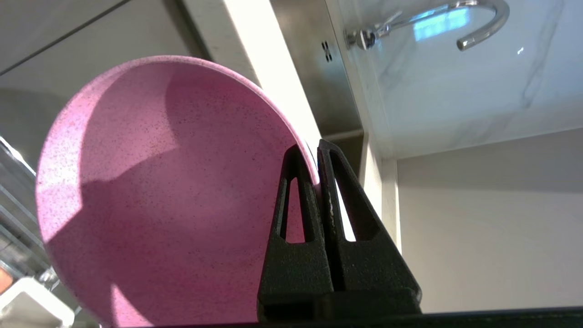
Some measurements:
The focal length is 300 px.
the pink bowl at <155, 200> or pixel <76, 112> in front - Pixel <76, 112>
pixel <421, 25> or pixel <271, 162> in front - Pixel <271, 162>
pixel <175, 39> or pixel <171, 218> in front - Pixel <171, 218>
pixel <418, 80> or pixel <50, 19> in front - Pixel <50, 19>
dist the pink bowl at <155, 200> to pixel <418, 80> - 0.792 m
